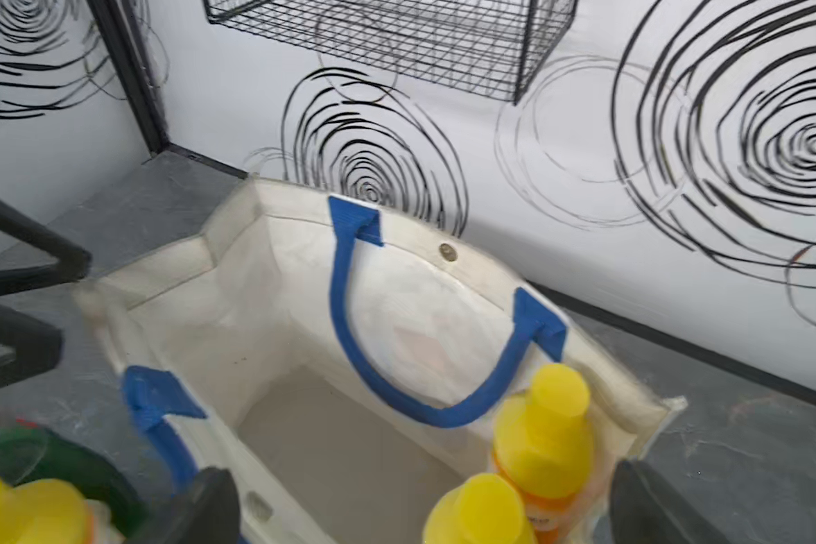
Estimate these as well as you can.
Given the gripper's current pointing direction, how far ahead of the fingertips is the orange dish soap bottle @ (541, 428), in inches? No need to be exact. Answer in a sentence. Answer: The fingertips would come level with the orange dish soap bottle @ (541, 428) after a forward move of 4 in.
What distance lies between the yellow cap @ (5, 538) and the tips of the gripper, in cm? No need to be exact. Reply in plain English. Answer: Straight-line range from the fingertips to the yellow cap @ (5, 538): 22 cm.
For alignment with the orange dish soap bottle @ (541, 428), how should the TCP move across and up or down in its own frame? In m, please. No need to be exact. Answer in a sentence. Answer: The sideways and vertical offset from the gripper's axis to the orange dish soap bottle @ (541, 428) is 0.06 m to the right and 0.10 m down.
